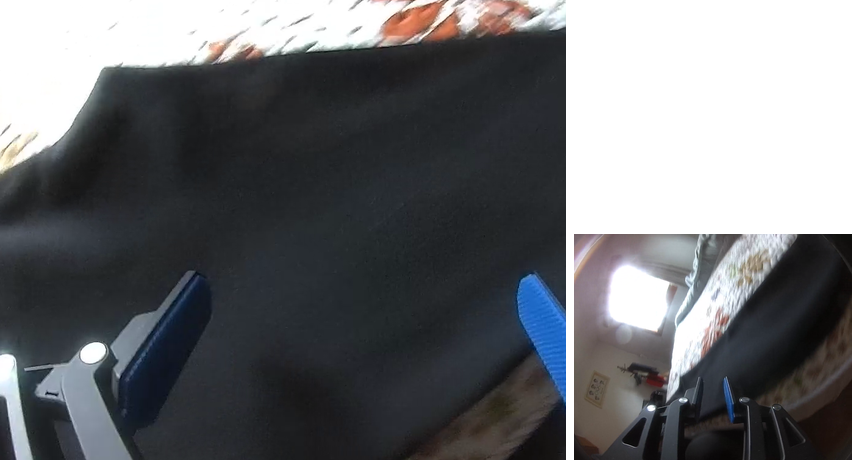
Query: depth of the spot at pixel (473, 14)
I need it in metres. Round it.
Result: 0.23
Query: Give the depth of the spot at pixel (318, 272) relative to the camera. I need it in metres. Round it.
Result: 0.14
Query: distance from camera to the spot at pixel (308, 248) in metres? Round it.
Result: 0.15
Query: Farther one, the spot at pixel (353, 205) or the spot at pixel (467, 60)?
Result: spot at pixel (467, 60)
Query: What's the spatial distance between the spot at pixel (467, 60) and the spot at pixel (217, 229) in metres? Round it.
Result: 0.18
